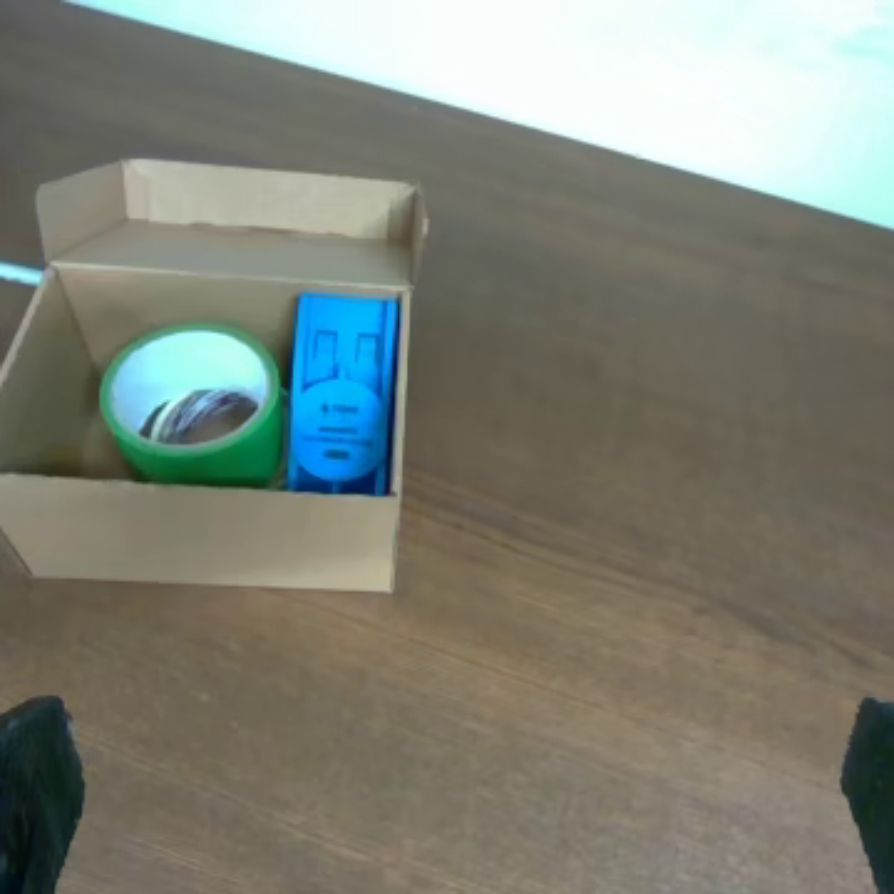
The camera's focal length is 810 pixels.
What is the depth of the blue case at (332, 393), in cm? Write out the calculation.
True span ≈ 5.2 cm
Opposite edges: (293, 392), (392, 397)
Span in the image = √((392 − 293)² + (397 − 392)²) = 99 px
Distance = focal length × true span ÷ span in the image = 810 × 5.2 ÷ 99 = 42.5 cm
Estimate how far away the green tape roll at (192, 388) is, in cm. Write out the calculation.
True span ≈ 9.1 cm
Opposite edges: (103, 406), (279, 406)
Span in the image = 279 − 103 = 176 px
Distance = focal length × true span ÷ span in the image = 810 × 9.1 ÷ 176 = 41.9 cm
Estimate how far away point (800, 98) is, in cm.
63.9
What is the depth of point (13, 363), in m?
0.38
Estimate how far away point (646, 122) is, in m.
0.69
